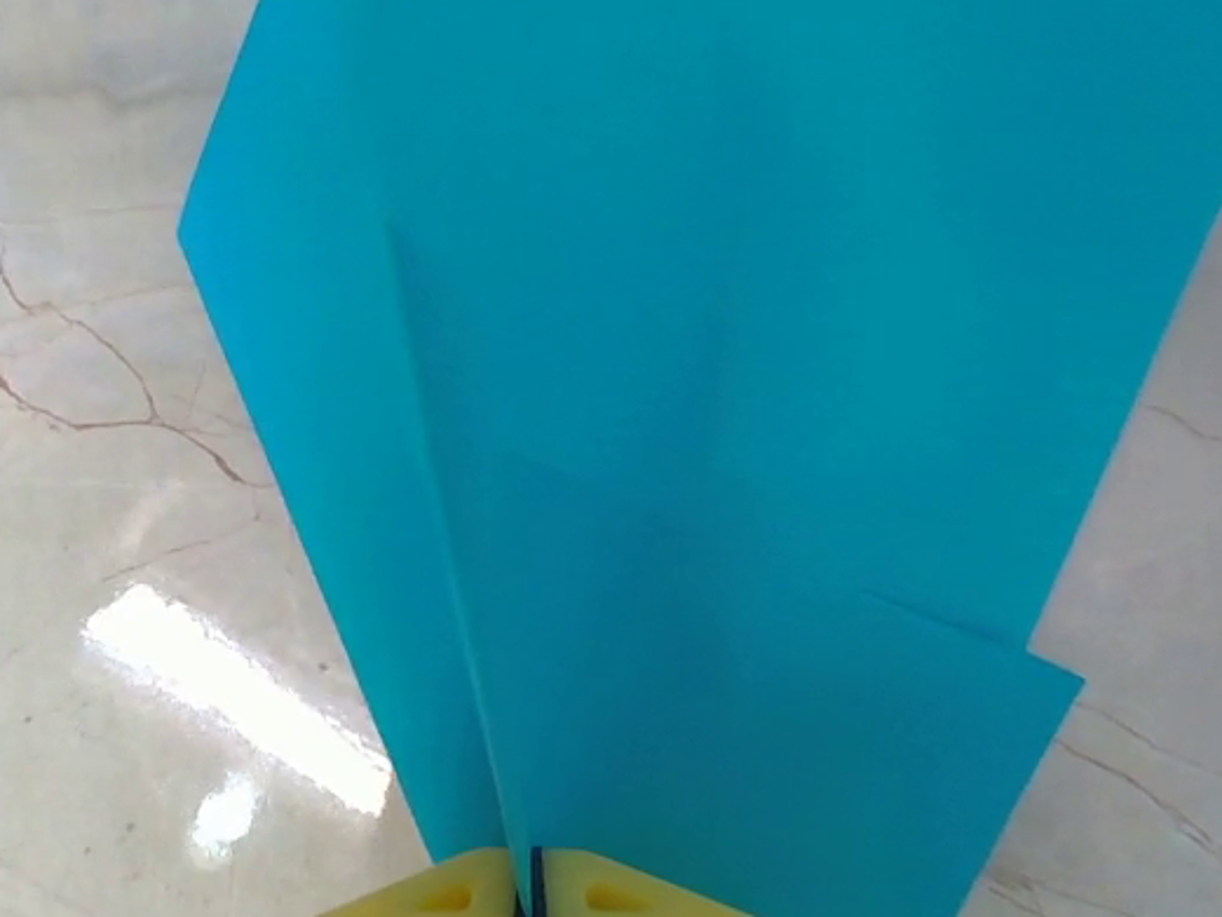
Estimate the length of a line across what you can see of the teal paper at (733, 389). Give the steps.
Physical span ~ 9.6 cm
Opposite edges: (191, 256), (1096, 479)
Span in the image = sqrt((1096 - 191)**2 + (479 - 256)**2) = 932 px
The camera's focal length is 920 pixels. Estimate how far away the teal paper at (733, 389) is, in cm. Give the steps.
Depth = focal length * physical span / span in the image = 920 * 9.6 / 932 = 9.5 cm
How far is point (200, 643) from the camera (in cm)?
10.3
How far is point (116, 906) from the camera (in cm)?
10.7
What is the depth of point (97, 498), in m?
0.103
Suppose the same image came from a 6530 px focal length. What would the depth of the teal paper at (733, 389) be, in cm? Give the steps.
Depth = focal length * physical span / span in the image = 6530 * 9.6 / 932 = 67.3 cm
